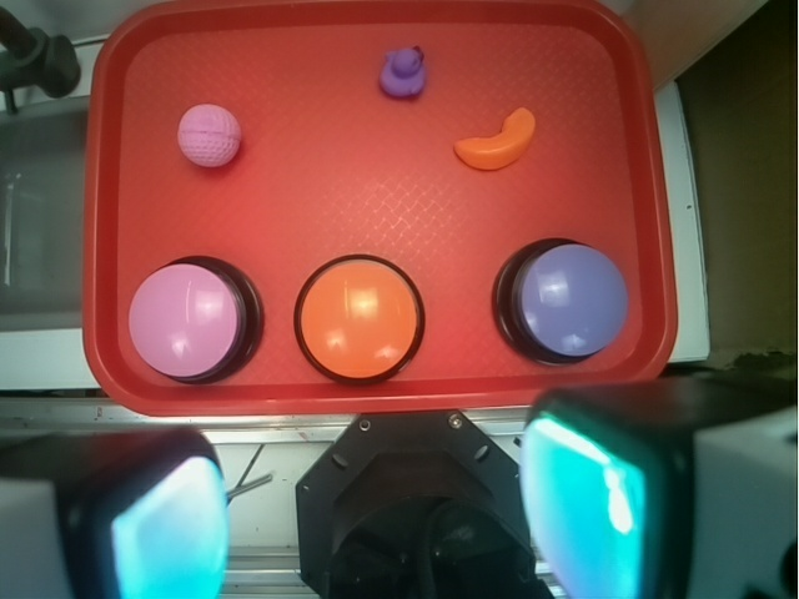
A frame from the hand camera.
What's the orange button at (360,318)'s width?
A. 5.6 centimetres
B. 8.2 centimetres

B

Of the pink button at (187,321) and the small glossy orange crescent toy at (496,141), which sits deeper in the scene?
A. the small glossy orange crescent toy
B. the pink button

A

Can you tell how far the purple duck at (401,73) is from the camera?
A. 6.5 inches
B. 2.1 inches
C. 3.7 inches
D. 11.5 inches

D

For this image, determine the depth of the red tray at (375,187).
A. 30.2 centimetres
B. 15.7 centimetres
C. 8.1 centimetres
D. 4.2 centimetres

A

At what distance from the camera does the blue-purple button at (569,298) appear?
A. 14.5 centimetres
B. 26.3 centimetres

B

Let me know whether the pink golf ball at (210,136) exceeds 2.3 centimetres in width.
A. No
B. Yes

B

